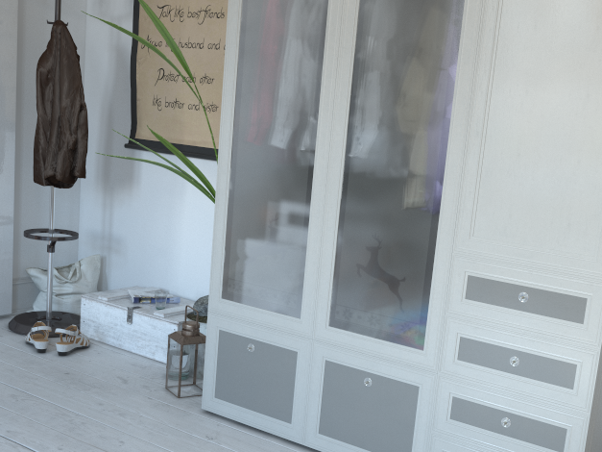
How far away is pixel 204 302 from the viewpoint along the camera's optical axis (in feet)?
12.0

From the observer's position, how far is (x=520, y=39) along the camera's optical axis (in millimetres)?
2400

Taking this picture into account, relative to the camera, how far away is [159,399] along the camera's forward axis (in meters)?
3.30

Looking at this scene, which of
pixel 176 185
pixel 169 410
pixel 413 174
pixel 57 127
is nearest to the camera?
pixel 169 410

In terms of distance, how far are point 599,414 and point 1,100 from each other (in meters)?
3.05

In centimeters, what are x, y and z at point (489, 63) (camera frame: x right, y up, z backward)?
(54, 46, -245)

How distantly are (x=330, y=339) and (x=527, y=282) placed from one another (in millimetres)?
722

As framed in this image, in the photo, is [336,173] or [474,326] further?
[336,173]

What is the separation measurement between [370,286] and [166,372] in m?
2.00

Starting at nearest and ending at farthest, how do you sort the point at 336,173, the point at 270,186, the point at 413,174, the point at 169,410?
the point at 336,173, the point at 169,410, the point at 413,174, the point at 270,186

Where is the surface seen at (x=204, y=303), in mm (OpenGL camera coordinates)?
(-417, -333, -3656)

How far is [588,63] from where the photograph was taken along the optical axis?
229 cm

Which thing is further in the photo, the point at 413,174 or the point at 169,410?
the point at 413,174

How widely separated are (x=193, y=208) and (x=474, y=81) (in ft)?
6.59

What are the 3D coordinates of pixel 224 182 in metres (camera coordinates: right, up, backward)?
(-0.27, 0.15, -3.07)

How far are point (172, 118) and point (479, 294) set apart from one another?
7.10 feet

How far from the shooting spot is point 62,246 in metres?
4.61

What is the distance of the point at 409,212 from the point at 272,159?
3.11 ft

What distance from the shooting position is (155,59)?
422cm

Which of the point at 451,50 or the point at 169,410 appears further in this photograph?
the point at 451,50

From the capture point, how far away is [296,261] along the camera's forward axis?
220 inches

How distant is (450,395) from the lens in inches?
102

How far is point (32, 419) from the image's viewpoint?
299cm
